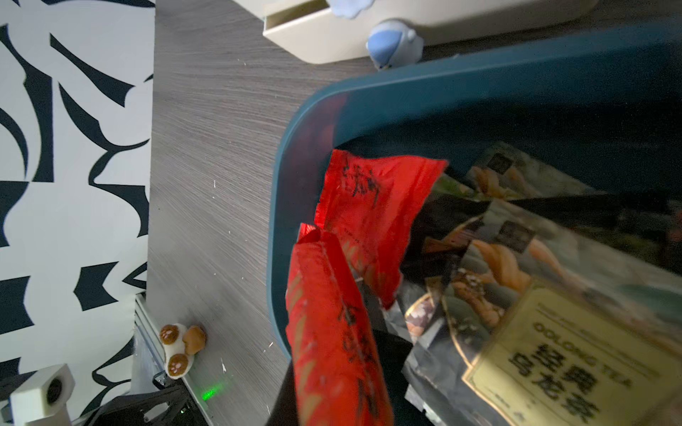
what is distance of pixel (183, 184) to the camera
In m, please.
The photo places pixel (183, 184) at a depth of 0.393 m.
Looking at this photo, what's the depth of the small paw-shaped toy @ (180, 344)? In m, please.
The camera depth at the small paw-shaped toy @ (180, 344) is 0.377 m.
What depth would a depth sensor at the camera report for the crinkled red tea bag @ (333, 332)? In m, please.
The depth of the crinkled red tea bag @ (333, 332) is 0.064 m.
Taking pixel (333, 91) as the closer one, how much farther is pixel (103, 100)? In m, please.
How much farther pixel (103, 100) is than pixel (333, 91) from the camera: 0.321 m.
How far back from the lens is pixel (81, 295)? In m, please.
The range from the camera to pixel (81, 295) is 0.515 m.
What's the z-distance of pixel (398, 195) from the camera? In m, please.
From where the picture was taken, pixel (398, 195) is about 0.114 m away.
Is pixel (359, 242) in front of pixel (49, 302), as seen from the camera?
Yes
